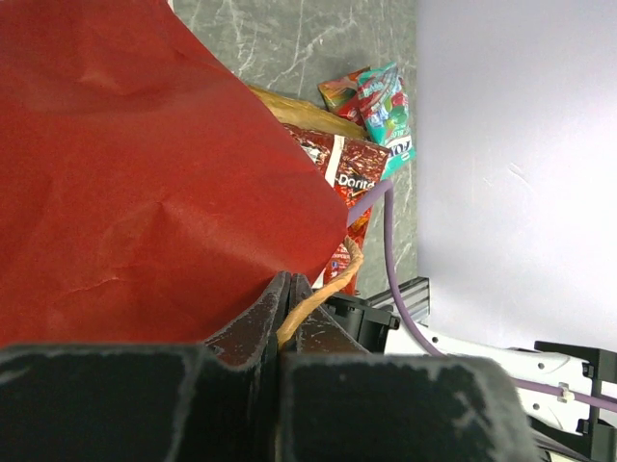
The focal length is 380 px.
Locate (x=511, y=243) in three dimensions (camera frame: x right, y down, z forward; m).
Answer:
(0.436, 0.022, 0.803)

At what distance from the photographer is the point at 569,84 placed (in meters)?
0.70

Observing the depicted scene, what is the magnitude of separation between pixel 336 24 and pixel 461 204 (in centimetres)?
48.0

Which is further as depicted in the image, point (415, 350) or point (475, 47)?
point (475, 47)

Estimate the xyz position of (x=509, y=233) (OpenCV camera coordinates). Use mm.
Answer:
(432, -1, 803)

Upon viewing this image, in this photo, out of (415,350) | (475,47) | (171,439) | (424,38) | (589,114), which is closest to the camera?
(171,439)

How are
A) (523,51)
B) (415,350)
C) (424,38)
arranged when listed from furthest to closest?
(424,38) → (523,51) → (415,350)

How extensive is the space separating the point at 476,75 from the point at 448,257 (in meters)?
0.41

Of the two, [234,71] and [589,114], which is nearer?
[234,71]

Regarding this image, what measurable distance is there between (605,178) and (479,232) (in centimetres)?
24.8

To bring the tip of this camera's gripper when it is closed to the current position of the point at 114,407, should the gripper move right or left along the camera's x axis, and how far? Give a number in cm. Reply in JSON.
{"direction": "left", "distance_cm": 1.8}

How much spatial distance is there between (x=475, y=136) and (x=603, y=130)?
225mm

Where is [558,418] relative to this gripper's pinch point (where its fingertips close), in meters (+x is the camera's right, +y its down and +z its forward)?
(0.198, 0.128, 0.147)

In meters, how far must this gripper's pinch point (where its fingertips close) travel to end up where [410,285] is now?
0.78

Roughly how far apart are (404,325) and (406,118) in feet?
1.26

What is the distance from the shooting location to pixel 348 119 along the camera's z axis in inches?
23.05

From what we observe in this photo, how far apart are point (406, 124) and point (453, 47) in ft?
1.22

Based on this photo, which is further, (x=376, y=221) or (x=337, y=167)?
(x=376, y=221)

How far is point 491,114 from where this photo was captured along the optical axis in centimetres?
80.0

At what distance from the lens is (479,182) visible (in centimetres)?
83.2

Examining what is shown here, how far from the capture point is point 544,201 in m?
0.75

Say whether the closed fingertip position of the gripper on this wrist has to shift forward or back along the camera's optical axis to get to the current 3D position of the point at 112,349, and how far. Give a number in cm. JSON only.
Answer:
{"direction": "back", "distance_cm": 11.4}

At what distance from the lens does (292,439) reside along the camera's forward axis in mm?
30

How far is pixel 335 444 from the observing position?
0.03 meters

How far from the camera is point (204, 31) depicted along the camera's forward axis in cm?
44.2

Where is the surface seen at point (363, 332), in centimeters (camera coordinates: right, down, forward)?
(5.0, 8.8, 33.7)

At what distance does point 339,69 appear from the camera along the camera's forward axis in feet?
2.09
